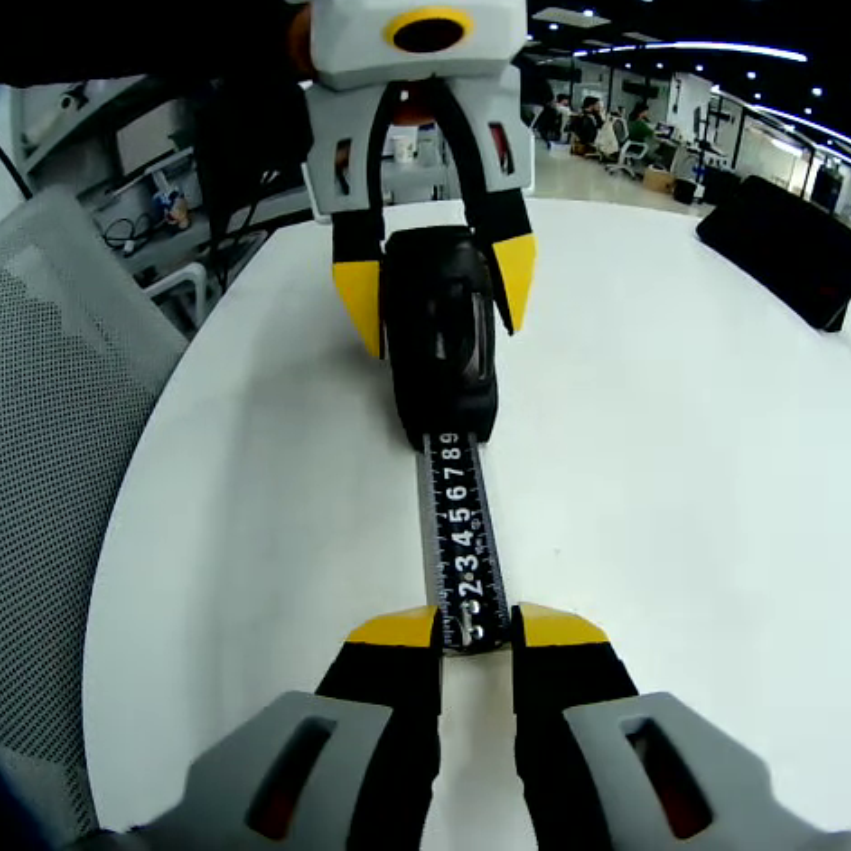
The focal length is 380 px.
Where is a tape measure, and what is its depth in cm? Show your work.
Location: (465, 562)
Edge pixels: (433, 547), (494, 537)
Apparent size = √((494 - 433)² + (547 - 537)²) = 62 px
Actual size ≈ 2.2 cm
Depth = focal length · actual size / apparent size = 380 · 2.2 / 62 = 13.5 cm
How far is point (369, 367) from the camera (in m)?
0.22
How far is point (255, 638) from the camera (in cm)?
11.6
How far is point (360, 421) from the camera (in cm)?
18.9
